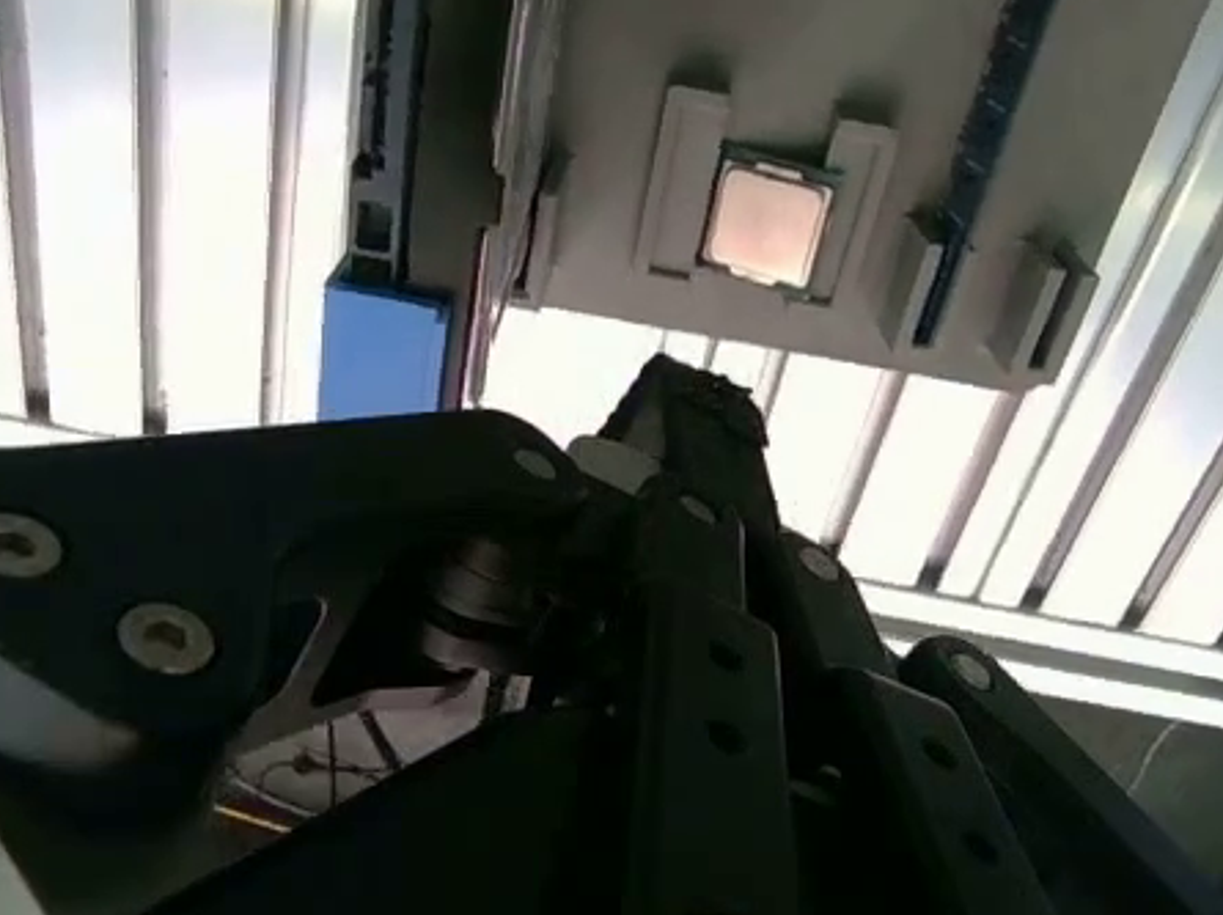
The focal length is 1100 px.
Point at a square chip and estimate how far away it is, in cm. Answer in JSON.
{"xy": [765, 221], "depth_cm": 31.3}
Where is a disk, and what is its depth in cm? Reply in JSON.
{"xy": [388, 342], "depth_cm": 18.1}
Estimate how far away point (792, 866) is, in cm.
7.5
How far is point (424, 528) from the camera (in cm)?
10.1
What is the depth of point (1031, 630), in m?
0.41
